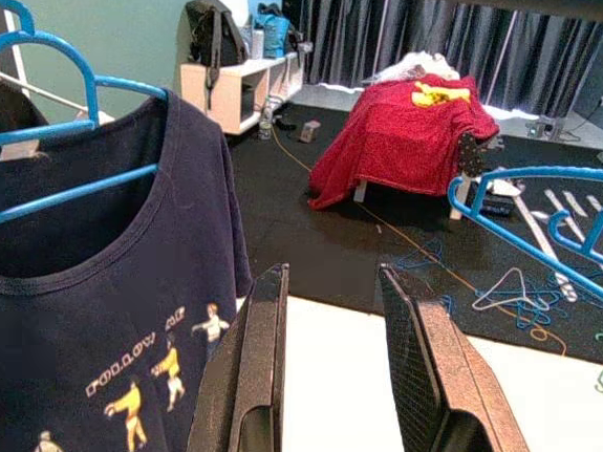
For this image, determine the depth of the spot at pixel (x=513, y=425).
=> 65 mm
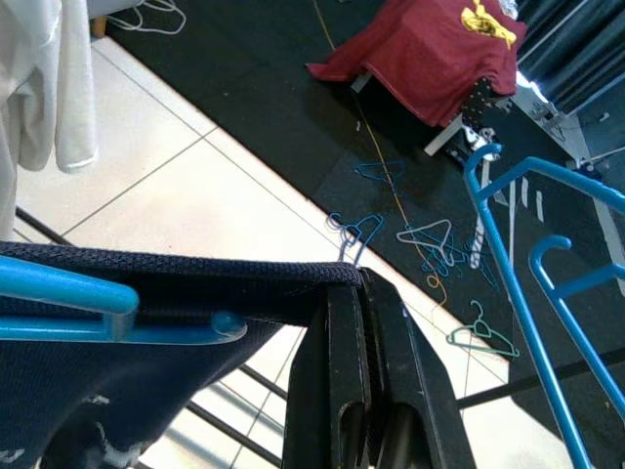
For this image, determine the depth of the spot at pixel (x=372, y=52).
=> 1358 mm
